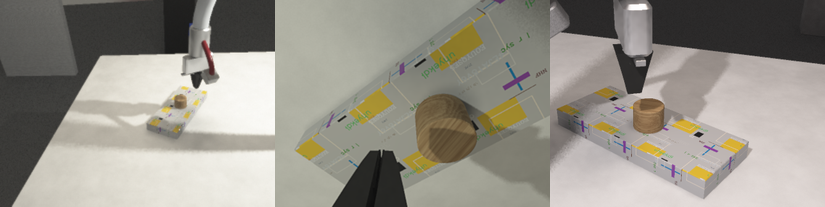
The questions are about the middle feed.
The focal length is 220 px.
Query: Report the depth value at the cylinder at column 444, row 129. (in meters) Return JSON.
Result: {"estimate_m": 0.136}
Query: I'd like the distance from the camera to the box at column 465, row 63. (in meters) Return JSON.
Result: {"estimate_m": 0.146}
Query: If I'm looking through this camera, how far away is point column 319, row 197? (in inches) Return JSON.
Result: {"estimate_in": 10.2}
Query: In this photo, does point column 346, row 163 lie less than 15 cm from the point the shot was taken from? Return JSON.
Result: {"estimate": false}
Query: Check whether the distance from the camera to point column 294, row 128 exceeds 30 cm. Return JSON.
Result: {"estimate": false}
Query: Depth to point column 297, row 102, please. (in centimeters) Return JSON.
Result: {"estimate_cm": 18.7}
